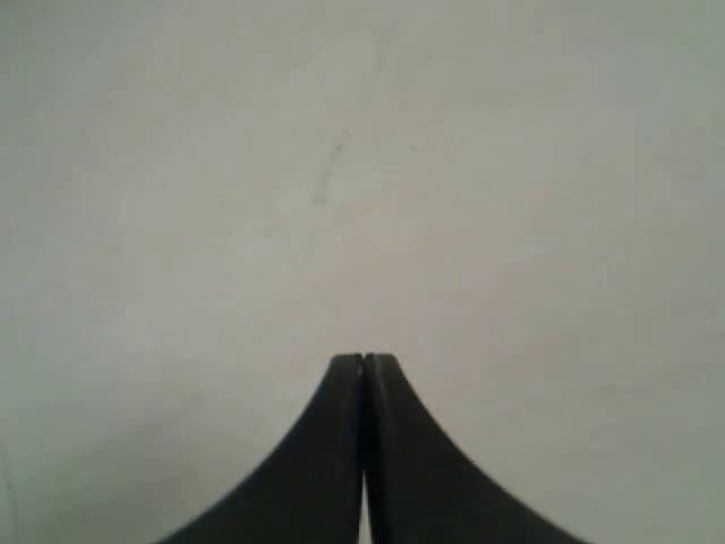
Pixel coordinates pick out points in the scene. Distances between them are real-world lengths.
The spot at pixel column 273, row 93 is how far from the spot at pixel column 410, row 281? Round it.
Just about 10 centimetres.
The spot at pixel column 586, row 515 is how far from the spot at pixel column 455, row 424? Round it.
Just about 4 centimetres.
The spot at pixel column 719, row 48 is how far from the spot at pixel column 462, row 158? Round it.
Just about 7 centimetres.
Let me know the depth of the spot at pixel column 455, row 424. Round it.
18 centimetres or so.
Find the depth of the spot at pixel column 187, row 34. Round it.
Its depth is about 25 centimetres.
Need the closer of the spot at pixel column 410, row 281 and the spot at pixel column 719, row 48 to the camera.
The spot at pixel column 719, row 48 sits closer.
